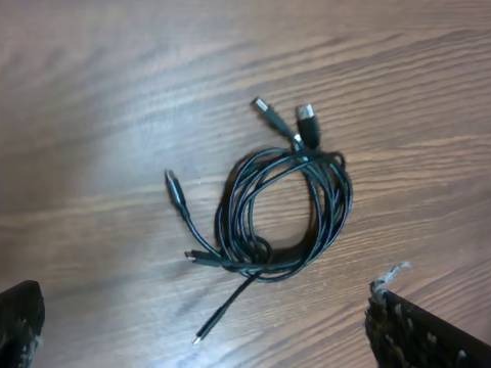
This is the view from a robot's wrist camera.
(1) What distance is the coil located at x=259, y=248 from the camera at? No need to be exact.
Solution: Around 32cm
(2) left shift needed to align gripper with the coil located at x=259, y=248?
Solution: No
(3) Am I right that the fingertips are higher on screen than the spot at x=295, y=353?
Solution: Yes
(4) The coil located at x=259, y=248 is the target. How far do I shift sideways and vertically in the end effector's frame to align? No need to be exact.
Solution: 5cm right; 12cm down
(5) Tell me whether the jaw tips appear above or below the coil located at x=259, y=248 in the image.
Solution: Below
